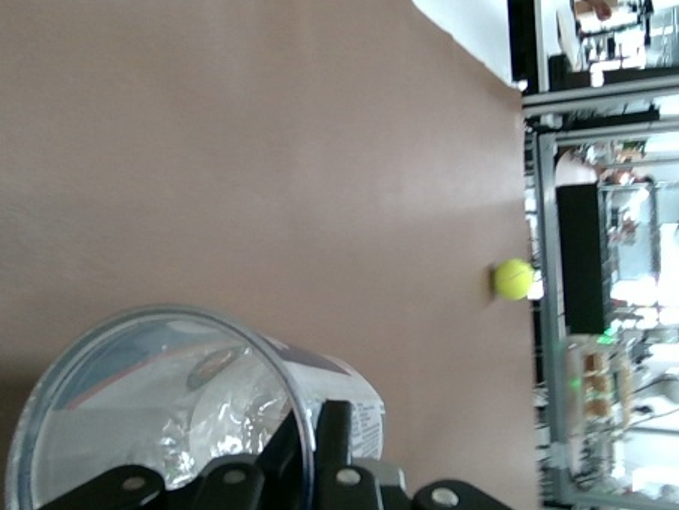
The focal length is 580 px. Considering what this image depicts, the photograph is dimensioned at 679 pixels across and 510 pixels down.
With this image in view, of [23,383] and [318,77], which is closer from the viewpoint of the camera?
[23,383]

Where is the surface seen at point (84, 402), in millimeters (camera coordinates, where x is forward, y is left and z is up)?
(171, 74, -43)

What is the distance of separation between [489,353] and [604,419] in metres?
1.34

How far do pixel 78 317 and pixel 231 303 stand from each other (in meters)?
0.10

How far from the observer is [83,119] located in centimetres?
25.3

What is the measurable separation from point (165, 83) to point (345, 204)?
214mm

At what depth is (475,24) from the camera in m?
0.95

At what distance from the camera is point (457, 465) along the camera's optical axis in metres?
0.75

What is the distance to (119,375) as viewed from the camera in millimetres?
178

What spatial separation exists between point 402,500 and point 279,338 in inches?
10.84

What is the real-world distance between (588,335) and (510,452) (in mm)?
961

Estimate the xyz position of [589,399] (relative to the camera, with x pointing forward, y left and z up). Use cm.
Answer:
(203.6, -88.2, -50.9)

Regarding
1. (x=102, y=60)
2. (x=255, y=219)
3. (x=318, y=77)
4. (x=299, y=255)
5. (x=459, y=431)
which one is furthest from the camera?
(x=459, y=431)

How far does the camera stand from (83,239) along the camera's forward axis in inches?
9.93

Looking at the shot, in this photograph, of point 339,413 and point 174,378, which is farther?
point 174,378

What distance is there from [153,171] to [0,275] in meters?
0.09

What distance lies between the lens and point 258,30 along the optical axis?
0.38 m

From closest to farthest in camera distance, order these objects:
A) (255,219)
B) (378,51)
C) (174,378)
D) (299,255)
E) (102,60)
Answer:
1. (174,378)
2. (102,60)
3. (255,219)
4. (299,255)
5. (378,51)

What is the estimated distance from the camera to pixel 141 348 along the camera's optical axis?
0.589 feet

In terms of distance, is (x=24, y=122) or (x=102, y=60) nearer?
(x=24, y=122)

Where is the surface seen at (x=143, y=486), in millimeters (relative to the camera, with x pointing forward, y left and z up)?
(114, 38, -45)

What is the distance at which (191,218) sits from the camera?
0.31 m

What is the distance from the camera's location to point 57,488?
0.17m
